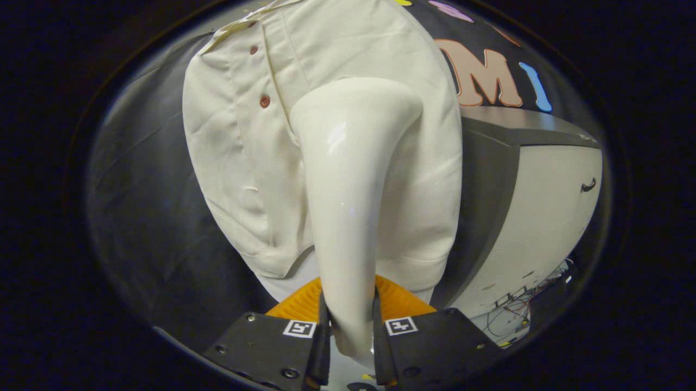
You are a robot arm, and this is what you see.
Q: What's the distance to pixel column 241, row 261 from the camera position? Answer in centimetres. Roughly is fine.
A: 42cm
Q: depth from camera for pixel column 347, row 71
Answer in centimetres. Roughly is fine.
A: 12cm
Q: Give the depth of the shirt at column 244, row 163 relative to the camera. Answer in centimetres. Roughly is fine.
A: 18cm
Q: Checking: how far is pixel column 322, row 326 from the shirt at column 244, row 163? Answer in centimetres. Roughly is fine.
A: 20cm
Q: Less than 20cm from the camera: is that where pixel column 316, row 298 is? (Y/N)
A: Y
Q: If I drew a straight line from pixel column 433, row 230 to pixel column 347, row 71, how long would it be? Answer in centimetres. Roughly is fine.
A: 19cm
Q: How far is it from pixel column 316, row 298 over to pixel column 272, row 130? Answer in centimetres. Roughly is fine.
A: 17cm
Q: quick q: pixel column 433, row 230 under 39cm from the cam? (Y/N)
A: Y
